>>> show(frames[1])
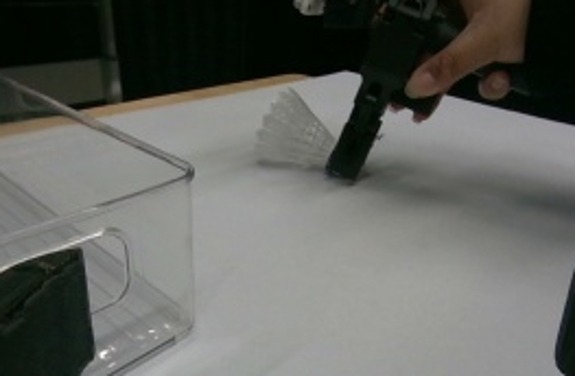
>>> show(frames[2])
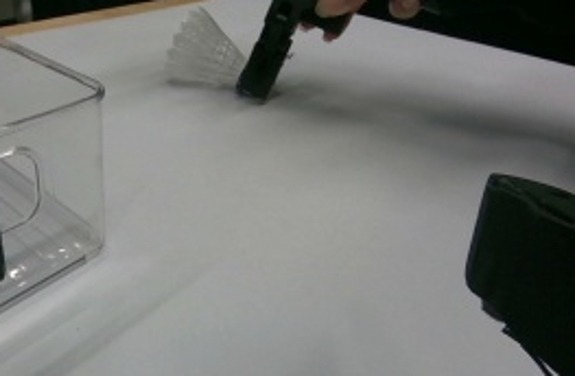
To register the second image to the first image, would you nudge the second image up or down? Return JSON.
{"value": "down"}
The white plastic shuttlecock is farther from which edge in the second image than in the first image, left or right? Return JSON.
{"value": "right"}
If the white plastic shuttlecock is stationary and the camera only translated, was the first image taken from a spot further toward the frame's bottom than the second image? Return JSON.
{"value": "no"}
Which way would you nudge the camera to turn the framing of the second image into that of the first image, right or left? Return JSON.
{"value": "left"}
